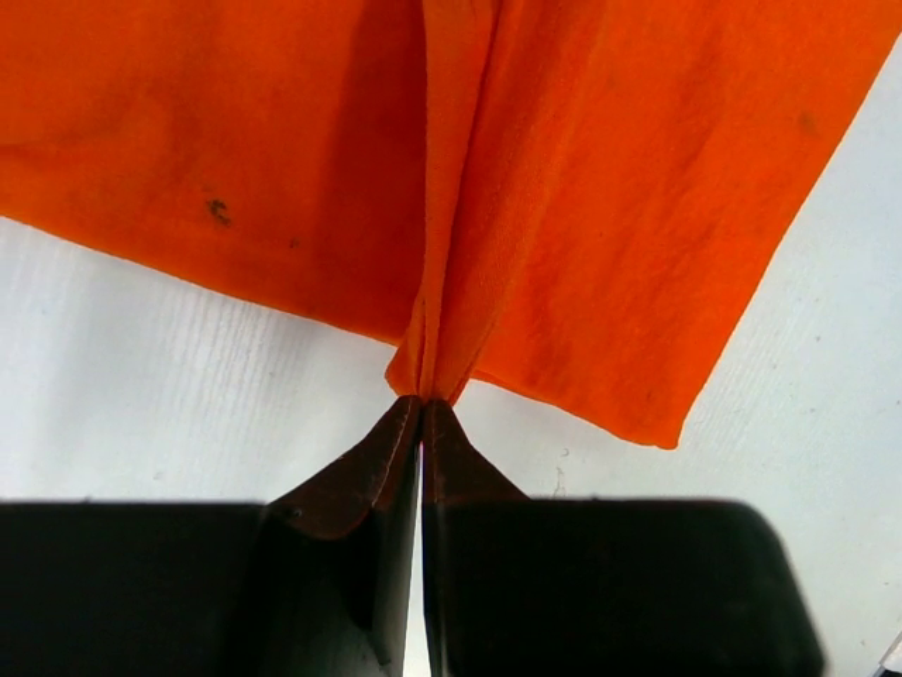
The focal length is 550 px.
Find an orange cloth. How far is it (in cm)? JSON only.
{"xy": [618, 239], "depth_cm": 20.7}
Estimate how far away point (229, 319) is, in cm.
20.0
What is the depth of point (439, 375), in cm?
14.7
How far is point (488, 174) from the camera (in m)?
0.16
